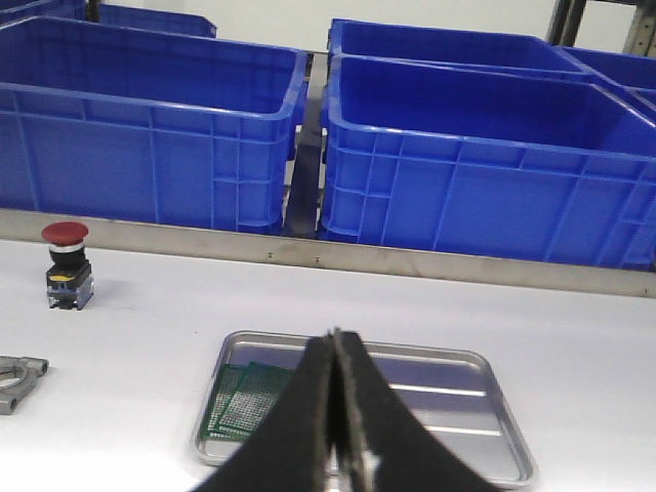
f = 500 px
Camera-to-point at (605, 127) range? 75.0 cm
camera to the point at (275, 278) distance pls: 57.9 cm
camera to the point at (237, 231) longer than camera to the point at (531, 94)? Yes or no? No
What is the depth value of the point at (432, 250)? 61.7 cm
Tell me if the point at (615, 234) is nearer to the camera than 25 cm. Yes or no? No
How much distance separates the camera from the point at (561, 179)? 55.3 cm
